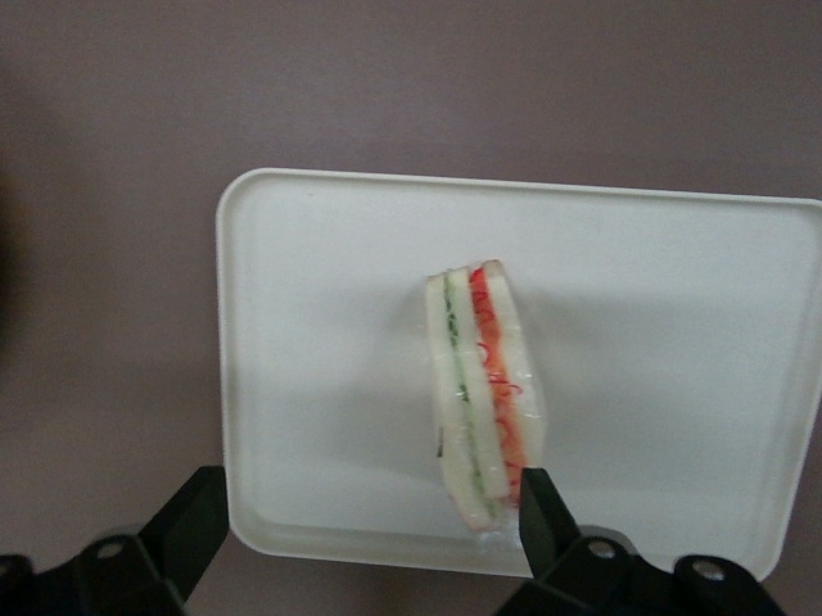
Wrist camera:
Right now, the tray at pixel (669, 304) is 23.3 cm from the gripper tips.
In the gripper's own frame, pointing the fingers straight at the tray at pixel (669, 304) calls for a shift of 17.2 cm to the right and 3.4 cm up.
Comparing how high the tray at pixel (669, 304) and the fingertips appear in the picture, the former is higher.
